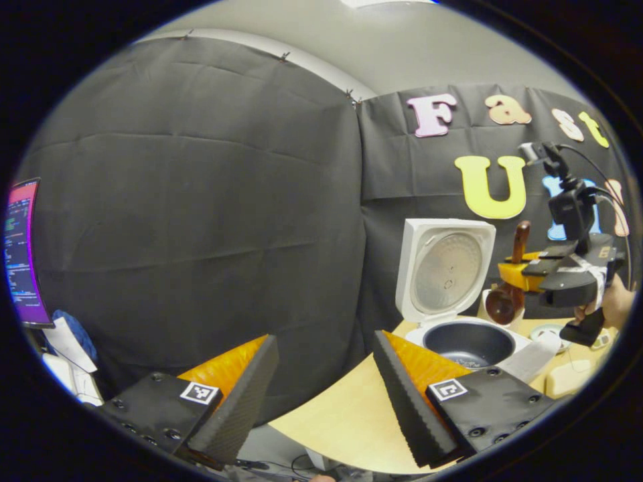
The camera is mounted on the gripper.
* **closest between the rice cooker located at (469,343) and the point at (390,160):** The rice cooker located at (469,343).
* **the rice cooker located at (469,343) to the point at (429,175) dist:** 86 centimetres.
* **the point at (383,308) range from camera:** 107 centimetres.
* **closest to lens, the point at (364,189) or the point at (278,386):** The point at (278,386).
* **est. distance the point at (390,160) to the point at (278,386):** 143 centimetres.
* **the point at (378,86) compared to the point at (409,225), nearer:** The point at (409,225).
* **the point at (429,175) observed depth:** 92 centimetres.
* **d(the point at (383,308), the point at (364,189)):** 76 centimetres.
